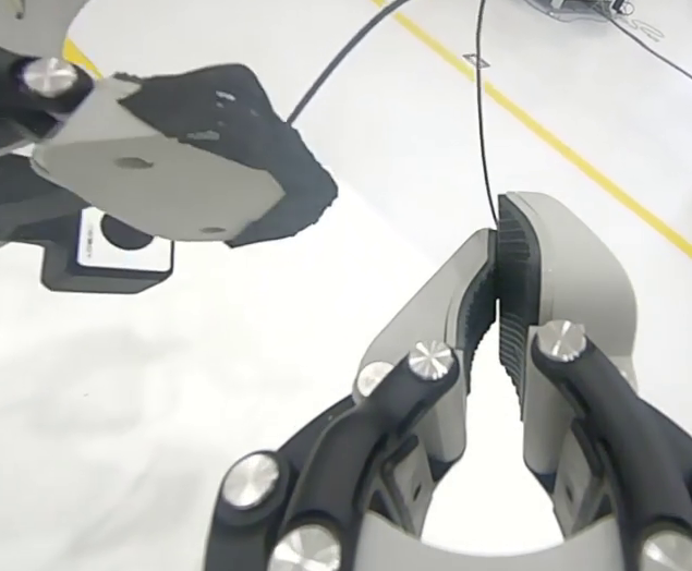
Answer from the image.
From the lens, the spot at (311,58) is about 2.00 meters away.
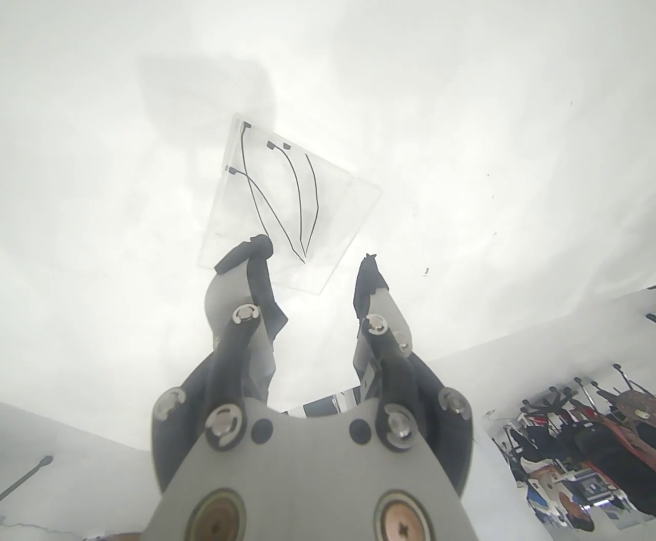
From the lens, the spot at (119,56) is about 0.12 meters away.
